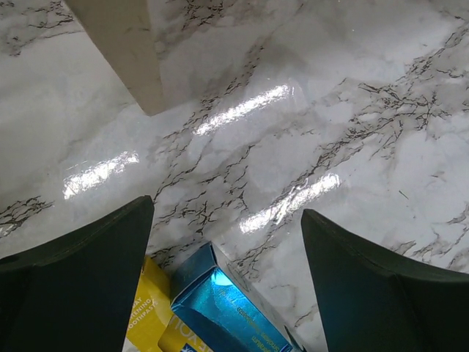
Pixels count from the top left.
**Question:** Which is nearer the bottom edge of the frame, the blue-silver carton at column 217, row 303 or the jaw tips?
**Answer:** The blue-silver carton at column 217, row 303.

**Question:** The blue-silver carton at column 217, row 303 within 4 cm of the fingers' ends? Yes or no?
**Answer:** No.

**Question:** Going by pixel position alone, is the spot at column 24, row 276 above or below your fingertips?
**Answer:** Below.

